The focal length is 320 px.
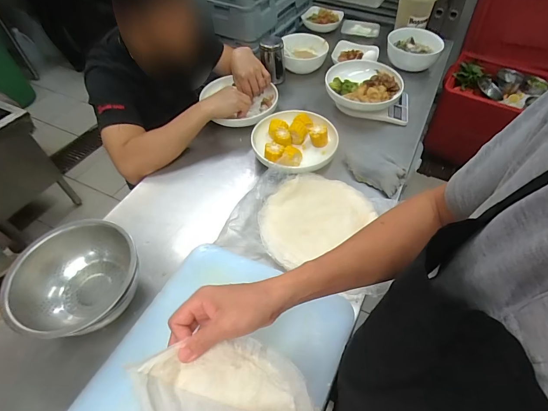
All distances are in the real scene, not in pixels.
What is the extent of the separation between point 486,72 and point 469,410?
2.092 m

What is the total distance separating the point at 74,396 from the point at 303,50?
1.130 metres

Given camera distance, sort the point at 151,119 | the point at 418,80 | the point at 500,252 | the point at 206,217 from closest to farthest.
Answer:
the point at 500,252, the point at 206,217, the point at 151,119, the point at 418,80

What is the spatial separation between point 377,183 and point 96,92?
29.51 inches

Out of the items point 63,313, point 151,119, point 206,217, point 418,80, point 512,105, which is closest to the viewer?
point 63,313

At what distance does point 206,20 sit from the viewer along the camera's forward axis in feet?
3.610

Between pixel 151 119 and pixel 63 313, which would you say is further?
pixel 151 119

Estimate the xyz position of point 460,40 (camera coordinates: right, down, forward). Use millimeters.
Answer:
(1225, -1077, 2046)

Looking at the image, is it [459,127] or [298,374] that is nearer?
[298,374]

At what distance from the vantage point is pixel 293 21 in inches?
50.79

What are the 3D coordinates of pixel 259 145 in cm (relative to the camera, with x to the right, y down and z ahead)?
(-3.6, -16.2, 89.2)

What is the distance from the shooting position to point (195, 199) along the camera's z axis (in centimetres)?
81.7

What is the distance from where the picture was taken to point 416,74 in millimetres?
1083

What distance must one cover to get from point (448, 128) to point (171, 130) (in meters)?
1.512

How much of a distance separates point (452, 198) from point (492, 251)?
150 millimetres

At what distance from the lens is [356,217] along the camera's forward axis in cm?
70.6

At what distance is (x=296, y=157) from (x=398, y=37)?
0.671m

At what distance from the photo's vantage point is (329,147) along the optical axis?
0.834 metres

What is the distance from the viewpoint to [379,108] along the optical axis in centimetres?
89.0

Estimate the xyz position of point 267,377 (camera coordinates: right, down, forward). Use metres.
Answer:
(-0.007, 0.201, 0.365)

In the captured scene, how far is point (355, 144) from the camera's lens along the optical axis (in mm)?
830

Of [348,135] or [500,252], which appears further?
[348,135]

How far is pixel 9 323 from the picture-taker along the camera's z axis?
1.681ft
